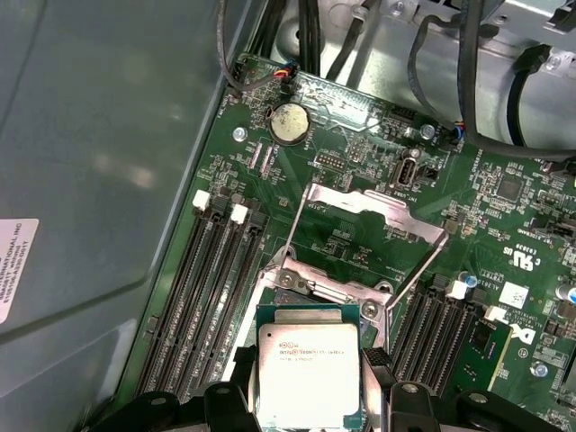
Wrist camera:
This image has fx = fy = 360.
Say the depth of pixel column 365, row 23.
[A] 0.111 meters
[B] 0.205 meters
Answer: B
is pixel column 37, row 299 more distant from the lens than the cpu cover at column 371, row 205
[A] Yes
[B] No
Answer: B
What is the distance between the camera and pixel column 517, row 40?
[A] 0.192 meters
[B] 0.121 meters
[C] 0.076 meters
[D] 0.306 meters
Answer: A
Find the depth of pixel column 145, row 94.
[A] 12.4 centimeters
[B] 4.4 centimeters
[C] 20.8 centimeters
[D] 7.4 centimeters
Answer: A
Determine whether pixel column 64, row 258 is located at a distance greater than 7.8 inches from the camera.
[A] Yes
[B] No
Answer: B
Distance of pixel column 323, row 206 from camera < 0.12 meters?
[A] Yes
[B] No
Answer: B
